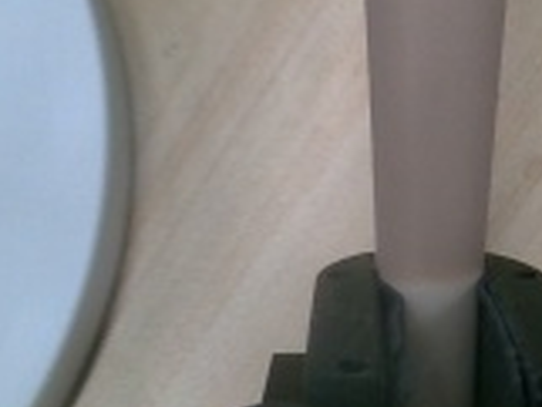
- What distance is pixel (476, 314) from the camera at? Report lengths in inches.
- It's 3.7 inches away.
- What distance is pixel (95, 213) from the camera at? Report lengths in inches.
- It's 5.7 inches away.
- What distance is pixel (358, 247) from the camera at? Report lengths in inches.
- It's 5.9 inches away.
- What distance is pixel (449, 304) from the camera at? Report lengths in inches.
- It's 3.6 inches away.
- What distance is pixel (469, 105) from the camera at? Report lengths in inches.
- It's 3.0 inches away.
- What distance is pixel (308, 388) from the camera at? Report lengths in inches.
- It's 3.0 inches away.
